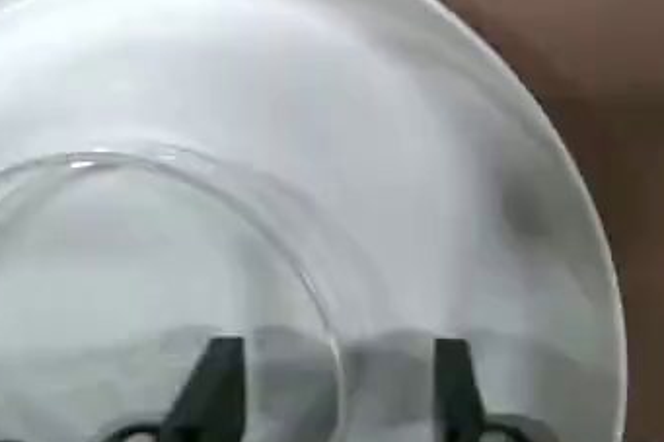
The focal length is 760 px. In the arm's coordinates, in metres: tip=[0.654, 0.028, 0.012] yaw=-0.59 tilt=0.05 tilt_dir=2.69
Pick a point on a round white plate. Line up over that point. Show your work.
Round white plate: pixel (219, 32)
Spot straight below the gripper: (345, 358)
Gap right in the image: about -0.025 m
Gap up in the image: about 0.070 m
Image right, in the arm's axes = (cos(yaw), sin(yaw)) = (cos(-0.59), sin(-0.59)) = (0.831, -0.556)
Image up, in the arm's axes = (-sin(yaw), cos(yaw)) = (0.556, 0.831)
Move = gap right * image right + gap up * image up = -0.025 * (0.831, -0.556) + 0.070 * (0.556, 0.831) = (0.018, 0.072) m
Target = tip + move = (0.654, 0.028) + (0.018, 0.072) = (0.672, 0.100) m
Distance to move = sqrt(0.018^2 + 0.072^2) = 0.074 m
Lined up before the move (within 0.02 m)? 0.074 >= 0.02, so no
